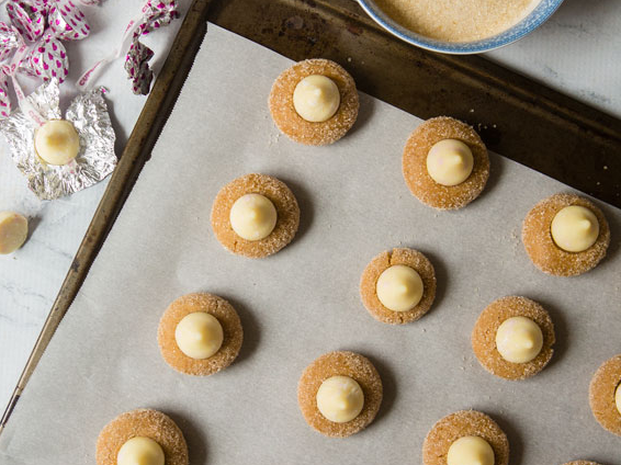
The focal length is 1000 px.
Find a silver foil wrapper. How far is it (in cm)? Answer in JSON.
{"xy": [88, 134], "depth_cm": 47.8}
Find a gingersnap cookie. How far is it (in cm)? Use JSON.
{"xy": [444, 163], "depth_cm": 44.6}
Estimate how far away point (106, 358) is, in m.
0.462
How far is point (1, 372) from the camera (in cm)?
48.4
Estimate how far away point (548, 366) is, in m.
0.469
